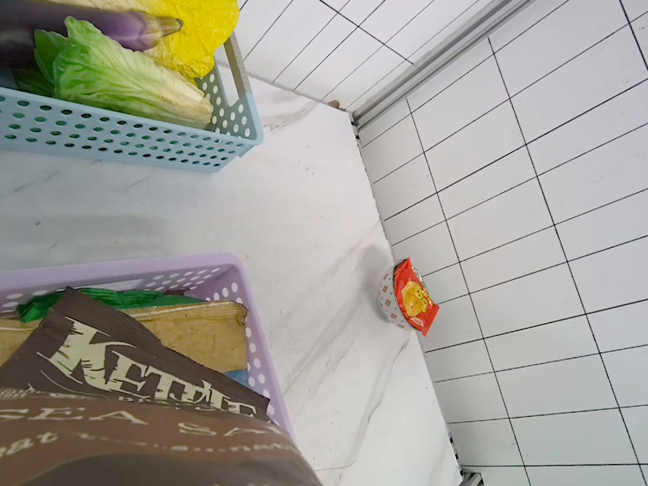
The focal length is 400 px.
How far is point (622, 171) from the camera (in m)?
0.571
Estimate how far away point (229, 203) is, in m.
0.522
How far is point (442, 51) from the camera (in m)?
0.699
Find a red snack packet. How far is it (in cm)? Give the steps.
Position in the image: (420, 310)
Opposite edges: (395, 268), (430, 325)
Apparent size = √((430 − 395)² + (325 − 268)²) = 67 px
Real size ≈ 11.2 cm
Depth = focal length × real size / apparent size = 400 × 11.2 / 67 = 66.9 cm
